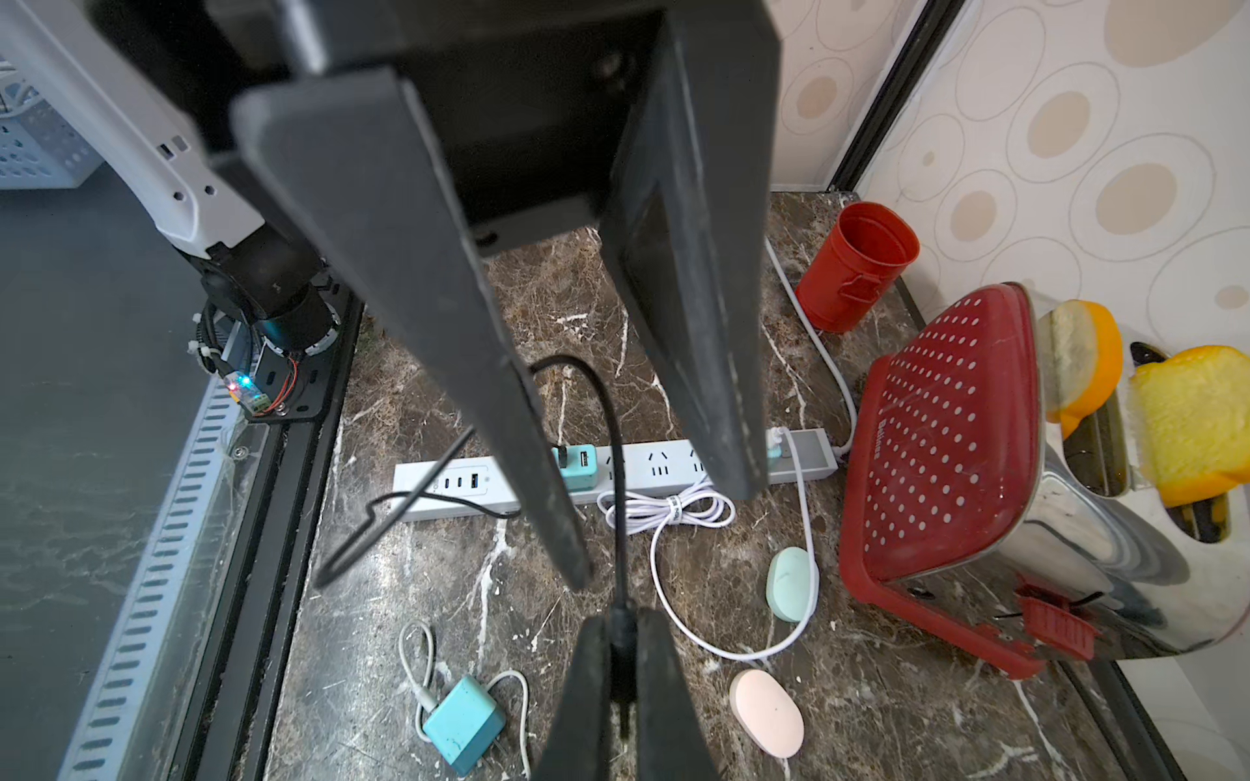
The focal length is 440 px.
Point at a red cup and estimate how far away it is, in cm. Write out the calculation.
Location: (857, 266)
Edge pixels: (824, 243), (882, 295)
Size in the image = sqrt((882 - 824)**2 + (295 - 243)**2) = 78 px
Physical size ~ 8.6 cm
Depth = focal length * physical size / size in the image = 440 * 8.6 / 78 = 48.5 cm
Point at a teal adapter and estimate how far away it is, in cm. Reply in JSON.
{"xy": [579, 466], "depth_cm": 36.6}
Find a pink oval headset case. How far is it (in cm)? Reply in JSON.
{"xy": [768, 710], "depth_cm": 34.4}
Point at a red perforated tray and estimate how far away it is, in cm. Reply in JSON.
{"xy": [947, 440], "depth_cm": 34.0}
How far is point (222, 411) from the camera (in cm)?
43.2
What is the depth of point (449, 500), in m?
0.387
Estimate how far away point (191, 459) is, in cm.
40.8
